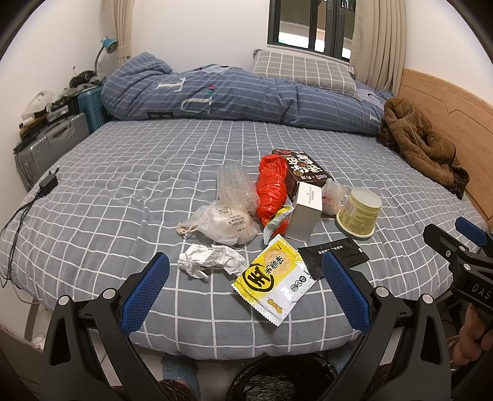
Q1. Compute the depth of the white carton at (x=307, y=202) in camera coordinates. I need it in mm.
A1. around 268 millimetres

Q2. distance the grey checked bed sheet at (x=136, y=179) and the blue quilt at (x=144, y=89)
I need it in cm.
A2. around 70.0 centimetres

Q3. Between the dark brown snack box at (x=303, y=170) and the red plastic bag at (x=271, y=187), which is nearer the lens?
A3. the red plastic bag

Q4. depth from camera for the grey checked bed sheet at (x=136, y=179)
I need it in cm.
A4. around 40.3 centimetres

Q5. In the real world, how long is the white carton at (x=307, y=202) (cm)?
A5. around 9.4 centimetres

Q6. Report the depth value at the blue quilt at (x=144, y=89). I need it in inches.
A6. around 30.2 inches

